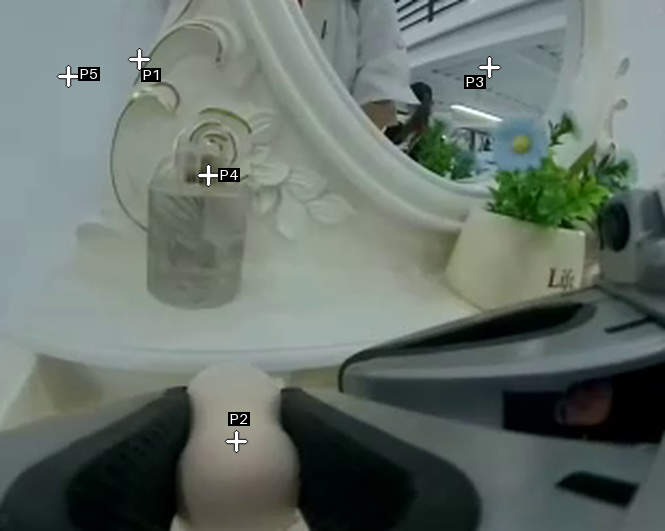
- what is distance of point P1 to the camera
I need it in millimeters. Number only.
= 199
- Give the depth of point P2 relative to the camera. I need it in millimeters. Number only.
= 70
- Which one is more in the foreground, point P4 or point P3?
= point P4
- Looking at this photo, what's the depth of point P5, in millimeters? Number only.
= 187
